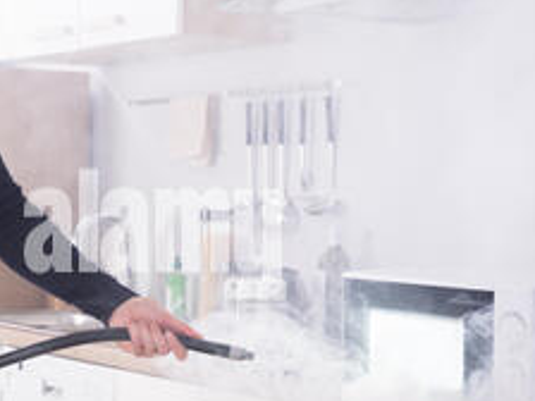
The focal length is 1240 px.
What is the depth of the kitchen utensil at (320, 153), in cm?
210.0
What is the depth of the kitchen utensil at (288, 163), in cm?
217.1
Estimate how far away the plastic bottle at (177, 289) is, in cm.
224.8
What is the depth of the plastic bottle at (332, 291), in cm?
207.2
